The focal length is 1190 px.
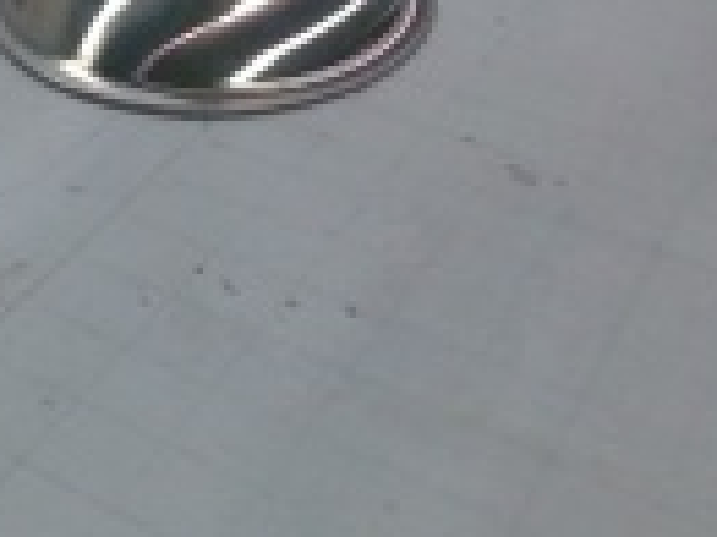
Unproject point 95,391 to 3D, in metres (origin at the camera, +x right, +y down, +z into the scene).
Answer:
(-0.059, 0.027, 0.258)

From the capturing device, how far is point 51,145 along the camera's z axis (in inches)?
12.88

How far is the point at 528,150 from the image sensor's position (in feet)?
1.119

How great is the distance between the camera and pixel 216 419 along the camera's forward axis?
0.256 meters

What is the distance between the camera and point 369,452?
25.3 centimetres

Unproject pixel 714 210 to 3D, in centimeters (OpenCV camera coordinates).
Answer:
(9.2, -1.5, 32.7)

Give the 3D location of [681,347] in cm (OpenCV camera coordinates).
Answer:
(7.3, 1.8, 28.6)

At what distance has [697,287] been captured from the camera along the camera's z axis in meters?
0.302

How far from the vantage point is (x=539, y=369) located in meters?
0.277

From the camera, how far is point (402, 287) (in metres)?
0.293

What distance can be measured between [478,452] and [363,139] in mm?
115

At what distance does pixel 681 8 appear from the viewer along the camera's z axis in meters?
0.411

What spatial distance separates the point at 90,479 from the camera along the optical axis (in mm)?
240

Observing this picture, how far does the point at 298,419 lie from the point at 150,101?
12.5 centimetres
